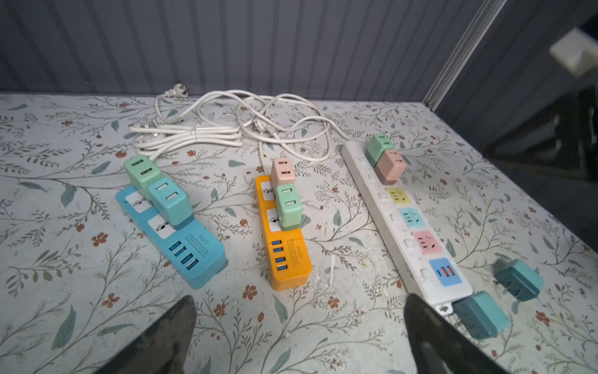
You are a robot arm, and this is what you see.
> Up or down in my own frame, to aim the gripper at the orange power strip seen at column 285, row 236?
Down
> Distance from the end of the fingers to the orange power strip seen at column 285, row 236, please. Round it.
Around 7 inches
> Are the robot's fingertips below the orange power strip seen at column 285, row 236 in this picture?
Yes
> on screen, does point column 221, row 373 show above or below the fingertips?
Below
